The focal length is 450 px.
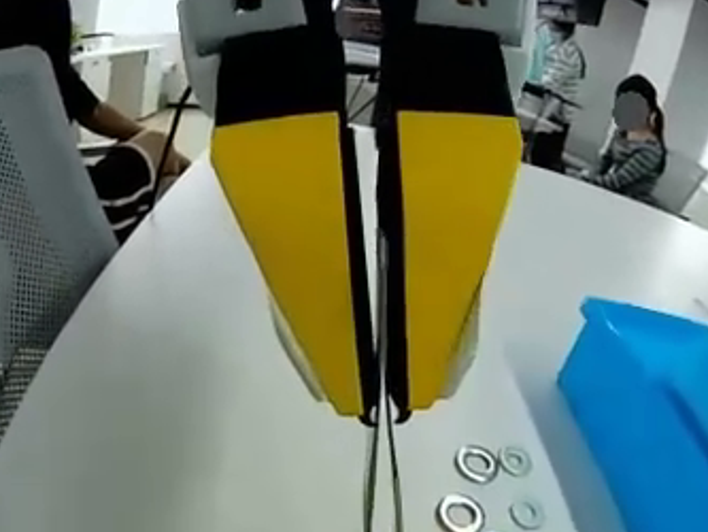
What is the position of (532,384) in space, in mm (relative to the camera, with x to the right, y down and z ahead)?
(99, 63, 228)

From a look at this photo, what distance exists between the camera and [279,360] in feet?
0.693

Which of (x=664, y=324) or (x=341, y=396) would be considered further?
(x=664, y=324)

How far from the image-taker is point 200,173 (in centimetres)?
43.0

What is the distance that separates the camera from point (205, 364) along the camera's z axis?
19.9 centimetres

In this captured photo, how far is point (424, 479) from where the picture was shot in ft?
0.530

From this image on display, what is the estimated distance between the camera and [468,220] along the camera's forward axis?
0.065 metres

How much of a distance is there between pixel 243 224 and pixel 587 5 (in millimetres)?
2024

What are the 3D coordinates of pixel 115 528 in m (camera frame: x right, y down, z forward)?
(-0.084, 0.084, 0.118)

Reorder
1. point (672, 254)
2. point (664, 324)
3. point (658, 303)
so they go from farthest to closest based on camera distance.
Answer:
point (672, 254) → point (658, 303) → point (664, 324)

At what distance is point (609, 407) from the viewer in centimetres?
18.1

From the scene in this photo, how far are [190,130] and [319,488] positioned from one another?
12.404 feet

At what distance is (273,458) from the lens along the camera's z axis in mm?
160

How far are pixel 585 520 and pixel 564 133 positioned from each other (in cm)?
250.7

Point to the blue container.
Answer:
(694, 445)

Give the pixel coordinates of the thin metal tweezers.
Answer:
(381, 477)

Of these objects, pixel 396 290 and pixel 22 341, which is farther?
pixel 22 341

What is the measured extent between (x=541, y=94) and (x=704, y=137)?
310.2 cm

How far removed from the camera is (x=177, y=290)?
0.814 ft
